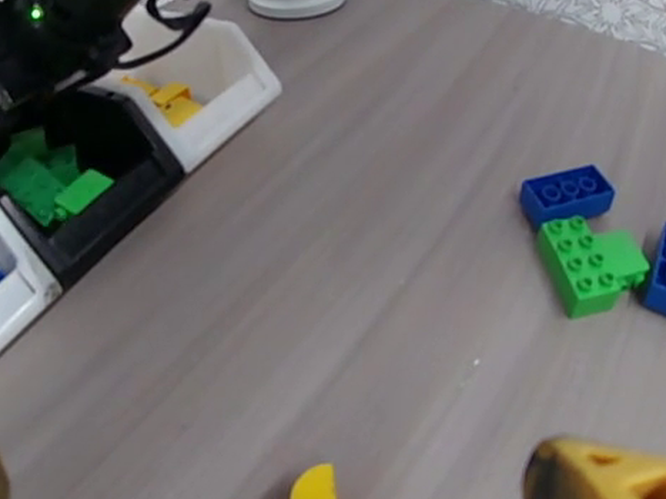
If this image were rotated 180 degrees, which side of the green lego located at [591, 267] would the gripper be on, right or left? right
If I add a logo on one half, which half makes it overlap the green lego located at [591, 267], right or left? right
